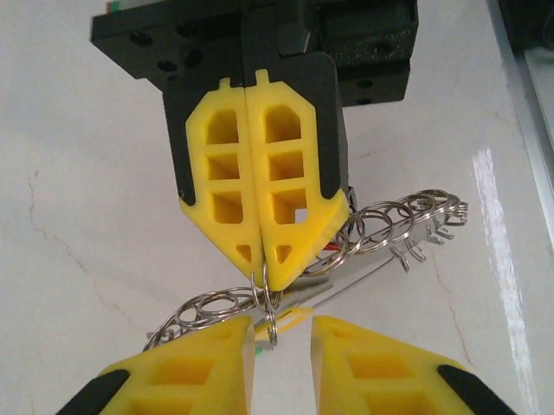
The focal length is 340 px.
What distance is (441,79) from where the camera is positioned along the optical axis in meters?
0.295

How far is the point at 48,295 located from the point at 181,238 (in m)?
0.147

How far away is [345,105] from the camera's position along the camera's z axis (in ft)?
0.482

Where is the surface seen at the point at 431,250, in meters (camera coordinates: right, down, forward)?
(0.116, 0.033, 0.256)

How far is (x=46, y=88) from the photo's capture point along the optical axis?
416mm

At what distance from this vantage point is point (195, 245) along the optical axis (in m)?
0.304

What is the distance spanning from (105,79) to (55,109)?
7.0 centimetres

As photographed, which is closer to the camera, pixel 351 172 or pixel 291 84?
pixel 291 84

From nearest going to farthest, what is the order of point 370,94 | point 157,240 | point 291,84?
point 291,84, point 370,94, point 157,240

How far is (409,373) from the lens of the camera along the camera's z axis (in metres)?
0.063

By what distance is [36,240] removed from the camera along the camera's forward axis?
34.9cm

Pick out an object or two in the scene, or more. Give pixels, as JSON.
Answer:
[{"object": "keyring", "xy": [389, 220]}]

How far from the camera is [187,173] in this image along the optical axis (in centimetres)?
10.5

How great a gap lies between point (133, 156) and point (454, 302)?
1.051 feet

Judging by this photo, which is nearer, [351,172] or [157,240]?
[351,172]

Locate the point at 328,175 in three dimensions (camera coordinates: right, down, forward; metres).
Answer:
(0.014, -0.009, 0.095)

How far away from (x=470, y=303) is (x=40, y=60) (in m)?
0.549

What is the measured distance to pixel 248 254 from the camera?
10.8 centimetres
